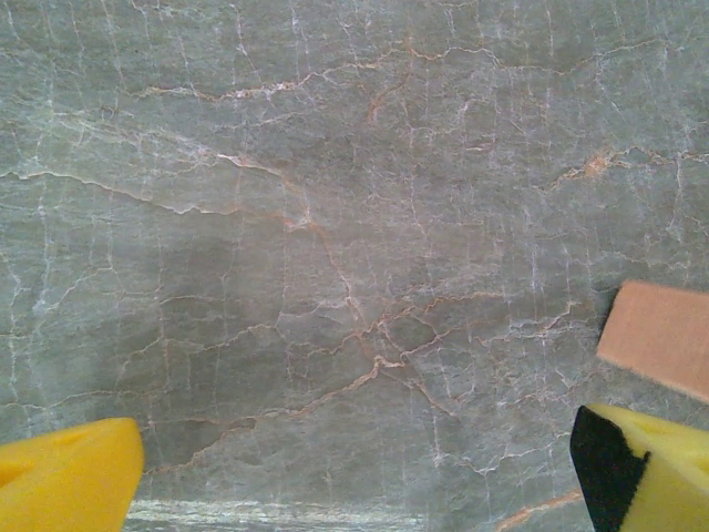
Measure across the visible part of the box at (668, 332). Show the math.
True span ≈ 4.1 cm
Endpoints: (651, 378), (684, 290)
Span in the image = √((684 - 651)² + (378 - 290)²) = 94 px
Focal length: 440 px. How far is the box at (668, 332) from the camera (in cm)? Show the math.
Distance from the camera = focal length × true span / span in the image = 440 × 4.1 / 94 = 19.2 cm
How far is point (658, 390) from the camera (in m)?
0.239
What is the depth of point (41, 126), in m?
0.144
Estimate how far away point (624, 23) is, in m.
0.229
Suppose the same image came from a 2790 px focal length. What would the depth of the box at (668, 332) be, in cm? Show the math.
Distance from the camera = focal length × true span / span in the image = 2790 × 4.1 / 94 = 121.7 cm
